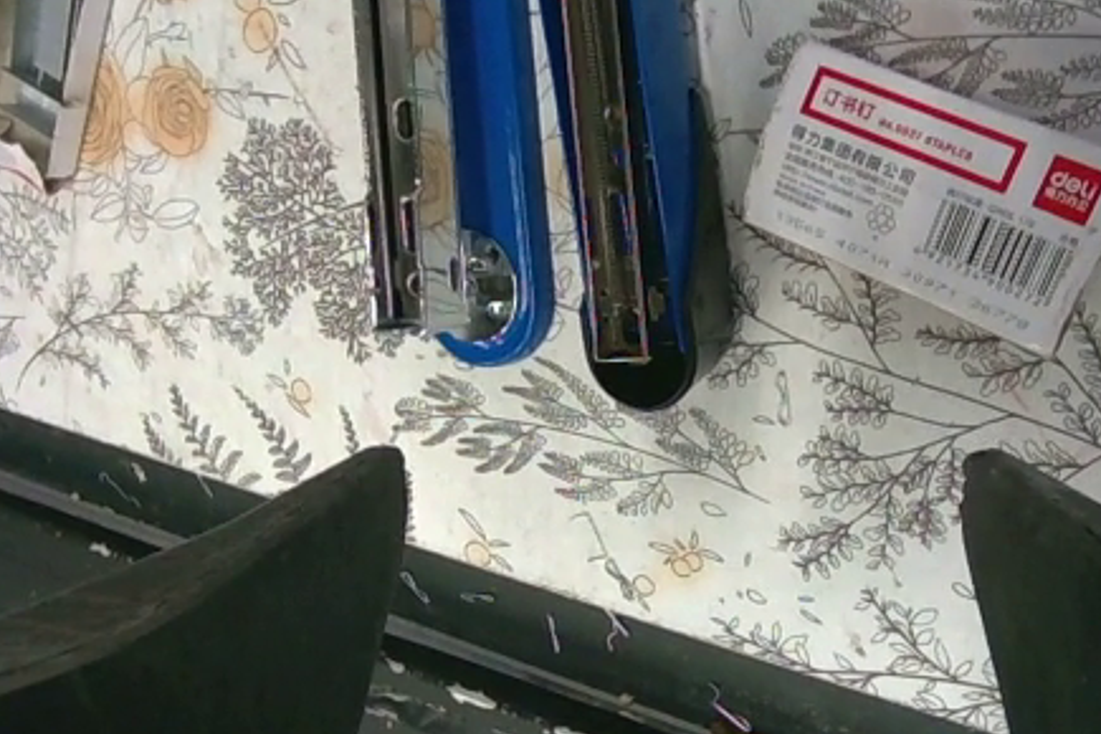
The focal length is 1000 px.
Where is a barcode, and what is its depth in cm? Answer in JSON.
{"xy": [1001, 259], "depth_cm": 18.2}
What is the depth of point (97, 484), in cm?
35.0
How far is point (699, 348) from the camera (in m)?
0.208
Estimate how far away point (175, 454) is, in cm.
32.3
